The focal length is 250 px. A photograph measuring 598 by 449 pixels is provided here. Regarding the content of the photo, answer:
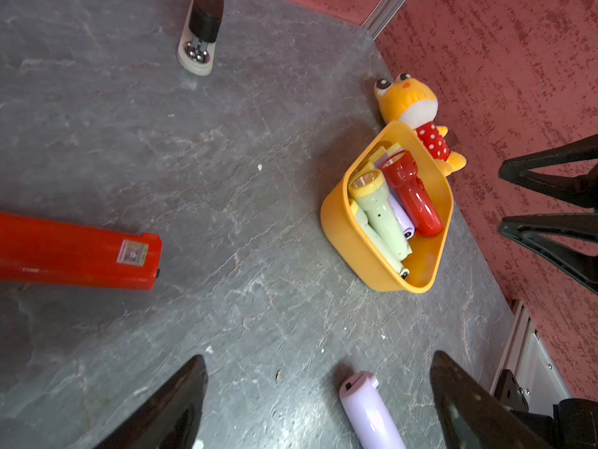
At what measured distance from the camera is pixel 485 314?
18.11 inches

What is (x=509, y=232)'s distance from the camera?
6.69 inches

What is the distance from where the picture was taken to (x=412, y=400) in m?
0.301

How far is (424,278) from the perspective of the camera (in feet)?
0.985

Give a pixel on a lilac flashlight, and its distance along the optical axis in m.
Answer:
(366, 411), 0.231 m

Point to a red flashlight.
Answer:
(59, 249)

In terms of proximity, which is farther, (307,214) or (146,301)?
(307,214)

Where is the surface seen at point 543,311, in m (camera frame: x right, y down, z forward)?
(0.560, 0.187, 0.533)

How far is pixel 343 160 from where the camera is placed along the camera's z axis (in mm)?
384

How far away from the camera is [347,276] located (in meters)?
0.313

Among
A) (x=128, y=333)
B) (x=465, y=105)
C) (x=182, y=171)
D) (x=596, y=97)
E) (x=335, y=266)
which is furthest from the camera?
(x=465, y=105)

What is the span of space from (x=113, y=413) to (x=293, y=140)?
0.300 meters

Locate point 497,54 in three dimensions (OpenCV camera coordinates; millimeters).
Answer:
(402, -322, 476)

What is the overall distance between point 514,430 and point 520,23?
2.175 feet

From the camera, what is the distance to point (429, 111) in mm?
440

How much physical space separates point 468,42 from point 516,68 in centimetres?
11.0

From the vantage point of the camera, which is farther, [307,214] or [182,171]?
[307,214]

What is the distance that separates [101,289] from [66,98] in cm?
15.2

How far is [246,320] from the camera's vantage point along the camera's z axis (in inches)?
9.25
